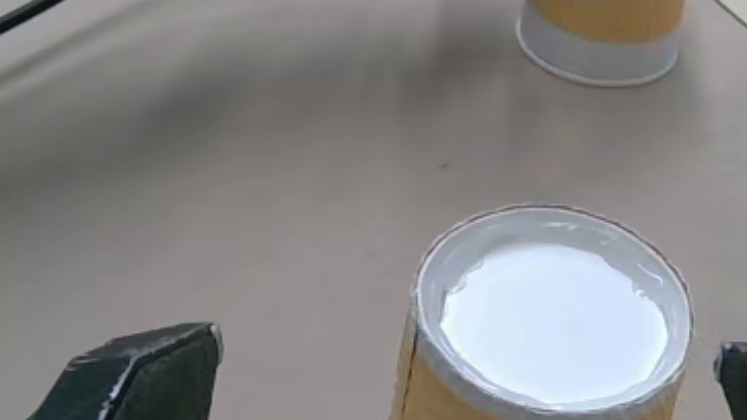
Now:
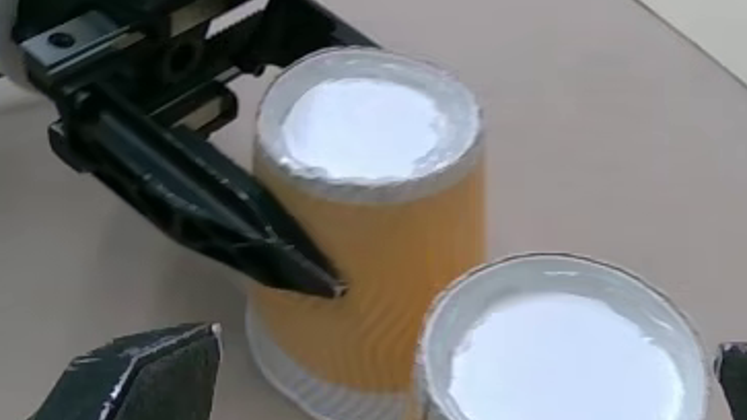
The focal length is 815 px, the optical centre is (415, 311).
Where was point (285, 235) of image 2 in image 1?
moved
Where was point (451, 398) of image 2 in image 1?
moved
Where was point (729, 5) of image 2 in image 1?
out of view
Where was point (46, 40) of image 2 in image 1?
moved
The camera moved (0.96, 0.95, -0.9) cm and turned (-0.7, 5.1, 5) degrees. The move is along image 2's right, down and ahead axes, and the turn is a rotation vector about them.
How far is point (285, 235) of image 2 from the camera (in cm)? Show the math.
Same point in image 1: it moved, so can't triangulate
Depth ≈ 19.0 cm
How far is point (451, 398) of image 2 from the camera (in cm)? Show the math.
Same point in image 1: it moved, so can't triangulate
Depth ≈ 15.0 cm
